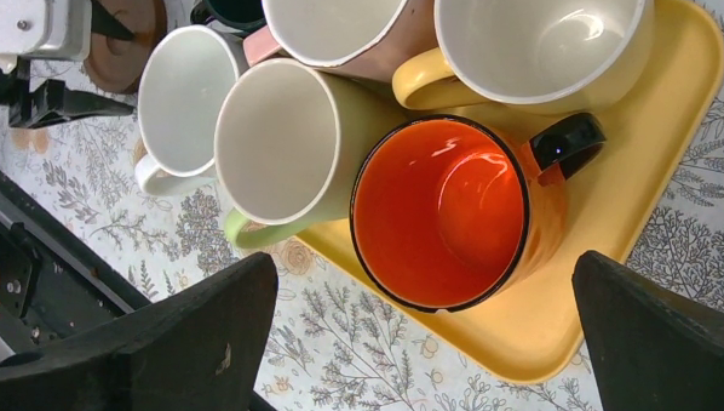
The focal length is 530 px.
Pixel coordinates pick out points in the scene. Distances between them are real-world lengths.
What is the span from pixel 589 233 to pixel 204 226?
305mm

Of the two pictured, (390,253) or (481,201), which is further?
(481,201)

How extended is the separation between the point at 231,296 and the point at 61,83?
0.326 m

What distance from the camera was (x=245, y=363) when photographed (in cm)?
13.0

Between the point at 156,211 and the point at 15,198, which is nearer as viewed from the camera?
the point at 156,211

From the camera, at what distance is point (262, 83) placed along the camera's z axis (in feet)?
0.886

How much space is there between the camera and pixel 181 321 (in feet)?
0.325

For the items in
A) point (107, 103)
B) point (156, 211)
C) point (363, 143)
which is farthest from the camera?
point (156, 211)

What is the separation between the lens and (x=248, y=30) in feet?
0.956

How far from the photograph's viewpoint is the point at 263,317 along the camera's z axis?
142 mm

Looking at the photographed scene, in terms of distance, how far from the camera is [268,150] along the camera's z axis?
11.11 inches

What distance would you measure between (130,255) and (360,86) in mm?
336

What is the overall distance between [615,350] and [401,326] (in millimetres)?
236

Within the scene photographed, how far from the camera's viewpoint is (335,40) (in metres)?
0.242

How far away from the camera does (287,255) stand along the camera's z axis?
0.395 meters

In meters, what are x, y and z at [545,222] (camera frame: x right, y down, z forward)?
(0.083, 0.008, 0.229)

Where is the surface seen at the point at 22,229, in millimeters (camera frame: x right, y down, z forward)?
(-357, 25, 600)

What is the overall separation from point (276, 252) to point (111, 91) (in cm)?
23.2

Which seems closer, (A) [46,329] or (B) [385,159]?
(B) [385,159]

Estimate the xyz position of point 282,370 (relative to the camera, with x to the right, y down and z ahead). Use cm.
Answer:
(-5.7, 12.2, 39.9)

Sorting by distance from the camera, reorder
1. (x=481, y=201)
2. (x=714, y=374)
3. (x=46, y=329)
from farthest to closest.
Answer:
(x=46, y=329), (x=481, y=201), (x=714, y=374)

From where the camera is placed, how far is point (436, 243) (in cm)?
30.1

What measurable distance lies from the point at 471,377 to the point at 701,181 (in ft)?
0.562
